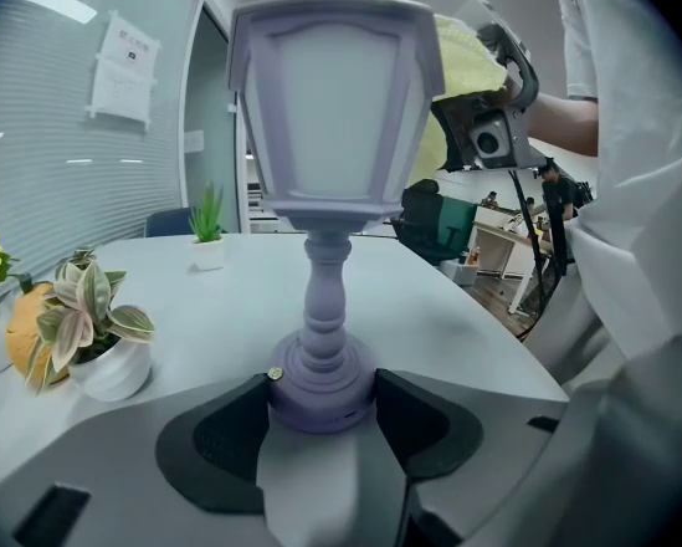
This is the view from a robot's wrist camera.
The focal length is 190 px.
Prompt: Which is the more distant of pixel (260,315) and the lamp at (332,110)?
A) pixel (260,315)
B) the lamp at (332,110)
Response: A)

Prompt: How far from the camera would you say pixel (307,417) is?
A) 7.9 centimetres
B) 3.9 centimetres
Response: A)

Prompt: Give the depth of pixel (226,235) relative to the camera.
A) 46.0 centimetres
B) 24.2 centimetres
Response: A)

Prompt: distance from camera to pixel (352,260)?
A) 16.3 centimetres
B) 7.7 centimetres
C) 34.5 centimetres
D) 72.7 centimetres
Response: C)

